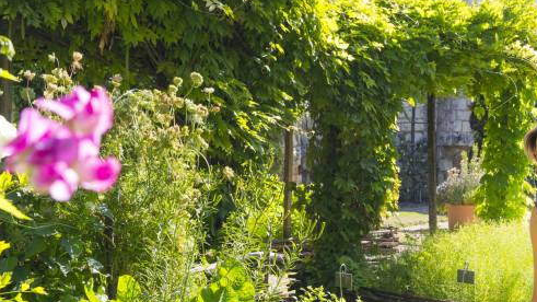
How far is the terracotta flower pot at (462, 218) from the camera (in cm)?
925.8
